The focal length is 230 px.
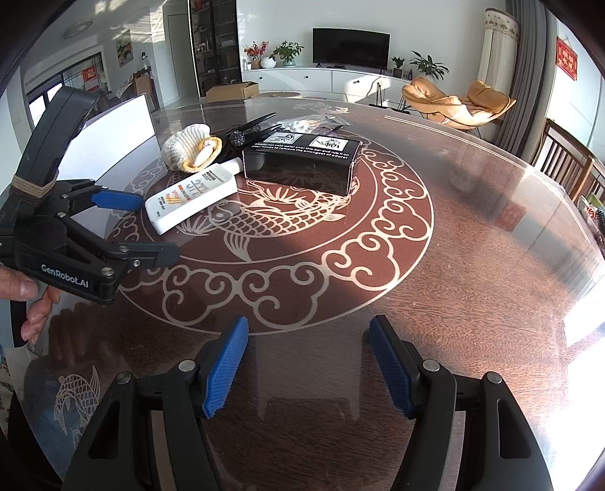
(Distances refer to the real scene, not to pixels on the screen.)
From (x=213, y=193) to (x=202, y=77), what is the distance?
3755mm

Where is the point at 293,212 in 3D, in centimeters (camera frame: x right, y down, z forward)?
(-1.0, -3.8, 18.6)

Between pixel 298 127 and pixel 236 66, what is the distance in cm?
326.8

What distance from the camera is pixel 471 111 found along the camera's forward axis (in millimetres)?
1152

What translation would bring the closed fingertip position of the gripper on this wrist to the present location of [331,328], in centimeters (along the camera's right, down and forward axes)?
(1.3, 0.2, -0.4)

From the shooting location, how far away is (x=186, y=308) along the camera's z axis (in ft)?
0.433

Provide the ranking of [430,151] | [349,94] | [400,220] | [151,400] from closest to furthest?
[151,400] < [400,220] < [430,151] < [349,94]

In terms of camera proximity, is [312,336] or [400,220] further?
[400,220]

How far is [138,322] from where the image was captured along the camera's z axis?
0.123 metres

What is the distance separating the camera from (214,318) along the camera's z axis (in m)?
0.128

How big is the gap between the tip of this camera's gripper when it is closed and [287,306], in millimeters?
16

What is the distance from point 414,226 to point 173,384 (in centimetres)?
19.0

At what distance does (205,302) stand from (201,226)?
0.072 meters

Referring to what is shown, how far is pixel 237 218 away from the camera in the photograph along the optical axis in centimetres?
18.2

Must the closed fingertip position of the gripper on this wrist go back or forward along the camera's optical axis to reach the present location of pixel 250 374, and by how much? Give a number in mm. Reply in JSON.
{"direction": "back", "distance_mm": 21}

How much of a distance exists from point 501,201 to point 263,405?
0.327 m

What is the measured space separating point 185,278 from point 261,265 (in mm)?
55

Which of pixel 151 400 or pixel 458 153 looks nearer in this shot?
pixel 151 400

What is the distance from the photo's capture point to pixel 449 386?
0.193 ft

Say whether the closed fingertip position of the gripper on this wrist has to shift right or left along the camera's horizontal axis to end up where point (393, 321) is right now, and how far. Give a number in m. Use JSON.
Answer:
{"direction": "right", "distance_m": 0.050}

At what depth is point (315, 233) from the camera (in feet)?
0.558

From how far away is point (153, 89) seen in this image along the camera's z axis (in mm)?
2645

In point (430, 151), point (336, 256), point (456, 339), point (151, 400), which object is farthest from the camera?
point (430, 151)

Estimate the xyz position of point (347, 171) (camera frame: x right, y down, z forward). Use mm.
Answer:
(33, -72, 177)

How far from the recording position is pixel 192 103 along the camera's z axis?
8.734 ft

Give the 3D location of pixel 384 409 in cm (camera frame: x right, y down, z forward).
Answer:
(4.0, 7.6, 9.6)

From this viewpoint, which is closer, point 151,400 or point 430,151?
point 151,400
